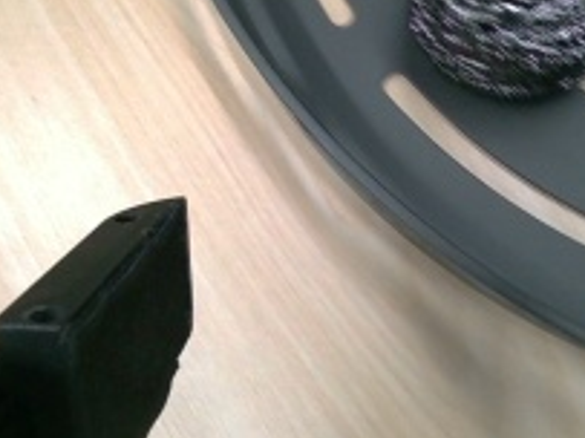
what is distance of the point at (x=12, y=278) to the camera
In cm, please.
19.7 centimeters

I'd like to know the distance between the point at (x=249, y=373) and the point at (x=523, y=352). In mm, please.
78 millimeters

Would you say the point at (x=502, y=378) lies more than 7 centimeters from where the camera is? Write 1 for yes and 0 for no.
1

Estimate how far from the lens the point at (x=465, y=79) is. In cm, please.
17.2 centimeters

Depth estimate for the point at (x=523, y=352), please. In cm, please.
17.3 centimeters

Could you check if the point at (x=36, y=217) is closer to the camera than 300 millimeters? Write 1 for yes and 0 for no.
1

